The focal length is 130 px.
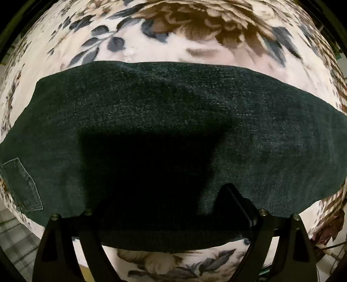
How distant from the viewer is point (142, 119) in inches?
4.25

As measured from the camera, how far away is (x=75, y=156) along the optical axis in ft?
0.350

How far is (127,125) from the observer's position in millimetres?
107

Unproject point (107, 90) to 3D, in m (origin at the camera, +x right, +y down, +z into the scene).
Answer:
(-0.062, -0.052, 0.103)

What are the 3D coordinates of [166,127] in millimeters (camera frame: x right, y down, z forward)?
(-7, -15, 110)

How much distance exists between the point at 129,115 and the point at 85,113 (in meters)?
0.048

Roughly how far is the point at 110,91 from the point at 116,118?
2.8 cm

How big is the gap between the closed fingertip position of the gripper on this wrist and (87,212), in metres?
0.089

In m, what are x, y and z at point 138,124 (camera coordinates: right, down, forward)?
(-0.031, -0.018, 0.108)

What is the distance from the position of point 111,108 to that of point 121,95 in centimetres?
1.5

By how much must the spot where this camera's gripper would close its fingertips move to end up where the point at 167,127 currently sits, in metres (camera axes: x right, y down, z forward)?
(-0.006, -0.050, -0.020)

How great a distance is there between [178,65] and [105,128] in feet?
0.296

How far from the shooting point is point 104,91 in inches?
4.05

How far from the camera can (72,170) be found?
10.8cm

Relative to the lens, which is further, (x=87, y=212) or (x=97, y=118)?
(x=97, y=118)

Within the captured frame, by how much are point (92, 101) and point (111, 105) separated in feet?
0.074

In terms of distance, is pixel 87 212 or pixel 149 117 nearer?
pixel 87 212

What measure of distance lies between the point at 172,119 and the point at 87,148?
0.086 metres

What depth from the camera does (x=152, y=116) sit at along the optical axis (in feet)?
0.356

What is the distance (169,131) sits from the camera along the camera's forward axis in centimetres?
11.1

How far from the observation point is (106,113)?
10.5cm

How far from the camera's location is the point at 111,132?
0.107 meters
